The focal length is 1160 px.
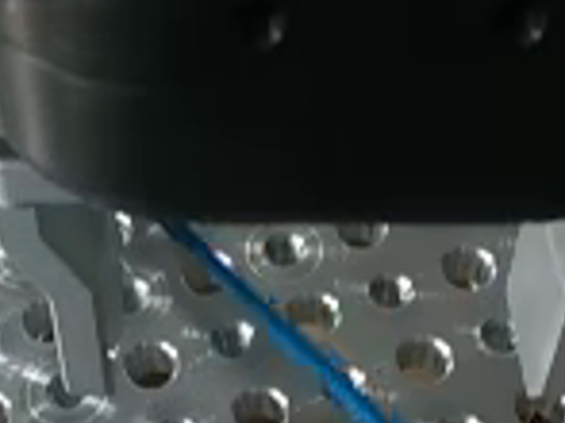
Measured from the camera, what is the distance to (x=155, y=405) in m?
0.188

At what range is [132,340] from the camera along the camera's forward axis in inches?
7.65

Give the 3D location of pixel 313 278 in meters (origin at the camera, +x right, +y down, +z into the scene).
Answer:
(0.005, 0.012, 0.201)

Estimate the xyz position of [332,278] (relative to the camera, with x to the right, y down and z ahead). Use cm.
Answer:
(0.9, 1.2, 20.1)

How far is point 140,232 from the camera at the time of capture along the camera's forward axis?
0.682 ft

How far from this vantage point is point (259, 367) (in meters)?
0.191

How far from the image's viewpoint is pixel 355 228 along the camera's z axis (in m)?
0.207

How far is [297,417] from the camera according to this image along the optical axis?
0.610ft

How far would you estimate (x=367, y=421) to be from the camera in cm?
18.4

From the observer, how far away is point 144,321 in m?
0.197

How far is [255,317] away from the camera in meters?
0.197

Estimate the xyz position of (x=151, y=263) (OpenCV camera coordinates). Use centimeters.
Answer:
(-2.3, 0.9, 20.4)
